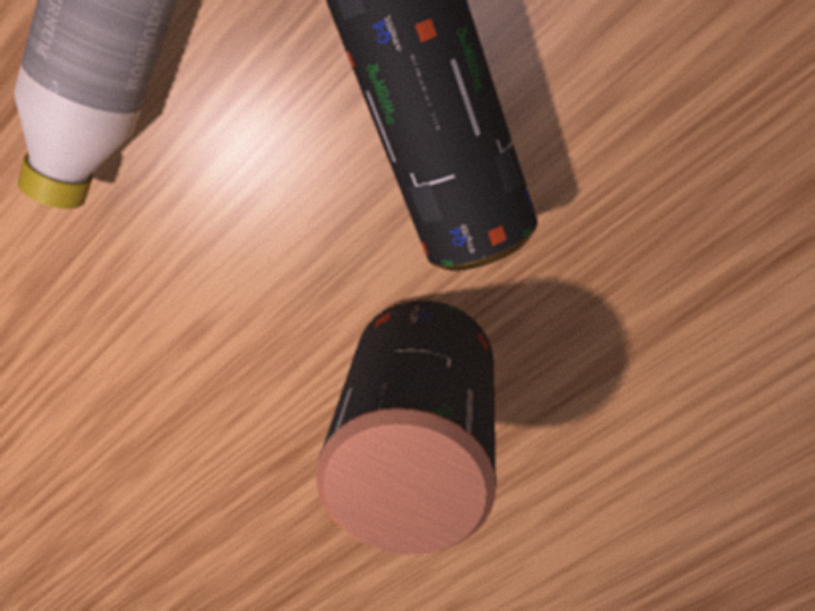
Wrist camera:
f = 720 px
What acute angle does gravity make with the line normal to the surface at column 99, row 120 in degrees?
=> 45 deg.
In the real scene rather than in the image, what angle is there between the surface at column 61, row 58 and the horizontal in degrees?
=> 2 deg.
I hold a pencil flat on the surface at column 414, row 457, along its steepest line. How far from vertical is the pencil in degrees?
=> 90 deg.
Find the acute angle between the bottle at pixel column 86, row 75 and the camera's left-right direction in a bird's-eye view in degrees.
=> 62 deg.
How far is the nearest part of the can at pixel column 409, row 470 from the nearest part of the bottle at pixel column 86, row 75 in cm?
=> 14.4 centimetres.
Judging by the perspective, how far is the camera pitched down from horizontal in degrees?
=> 64 deg.
